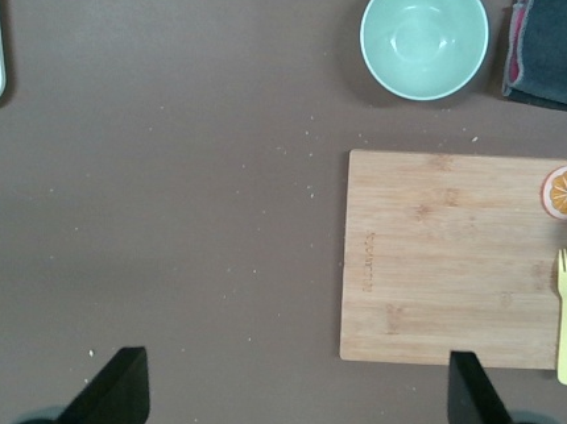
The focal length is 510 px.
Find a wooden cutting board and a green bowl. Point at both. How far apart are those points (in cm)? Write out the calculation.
Wooden cutting board: pixel (448, 267), depth: about 55.3 cm
Green bowl: pixel (426, 26), depth: about 50.7 cm
Difference in the image plane: about 25.0 cm
Depth difference = 55.3 - 50.7 = 4.6 cm
Distance = sqrt(difference in the image plane^2 + depth difference^2) = sqrt(25.0^2 + 4.6^2) = 25.4 cm
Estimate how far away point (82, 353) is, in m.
0.593
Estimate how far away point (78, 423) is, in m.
0.113
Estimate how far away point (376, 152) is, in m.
0.535
